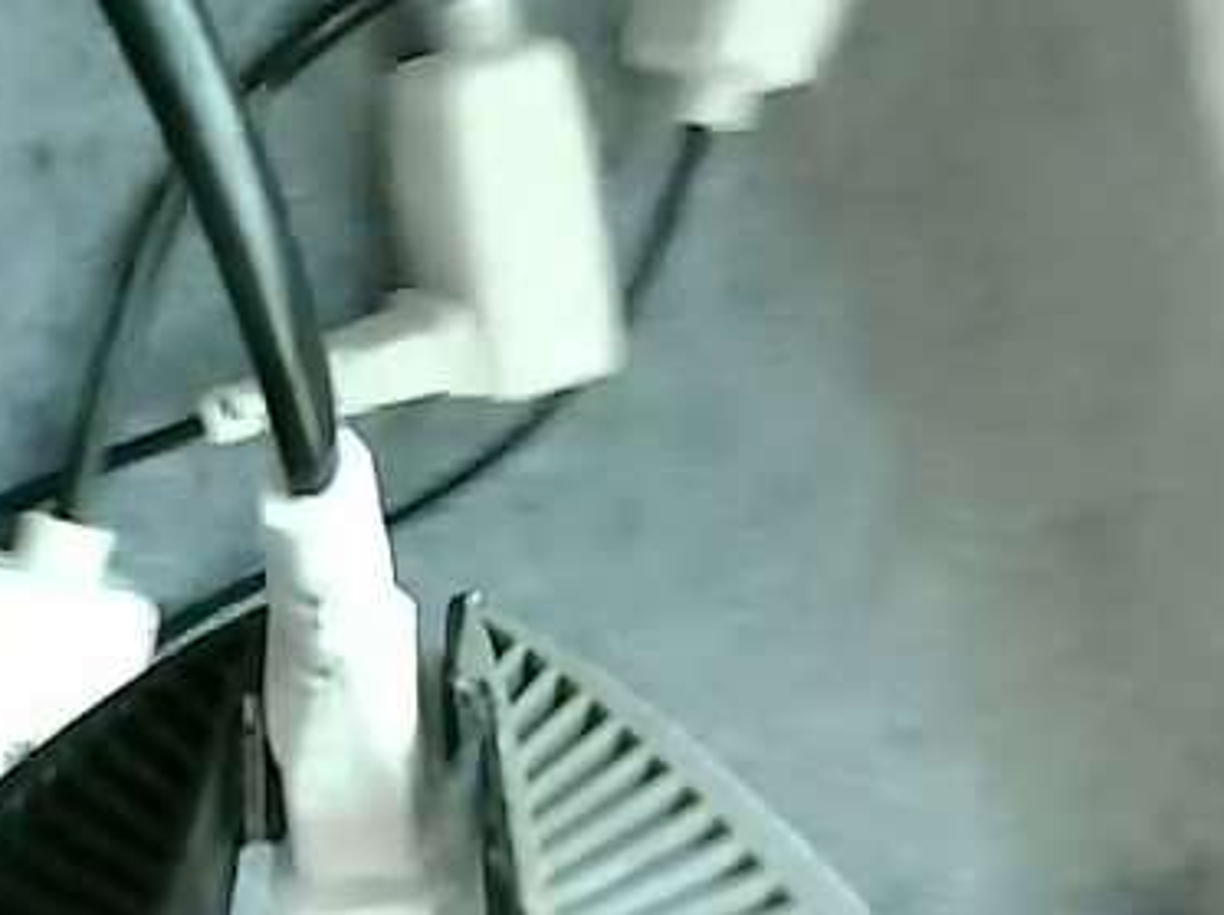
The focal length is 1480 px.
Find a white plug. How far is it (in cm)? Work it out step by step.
Pixel: (346, 762)
Edges: (265, 688), (419, 678)
Apparent span = sqrt((419 - 265)^2 + (688 - 678)^2) = 154 px
Physical span ≈ 1.2 cm
Distance from the camera = focal length * physical span / apparent span = 1480 * 1.2 / 154 = 11.5 cm
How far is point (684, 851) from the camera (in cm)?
9.8
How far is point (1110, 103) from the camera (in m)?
0.298
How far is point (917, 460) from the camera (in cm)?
29.7
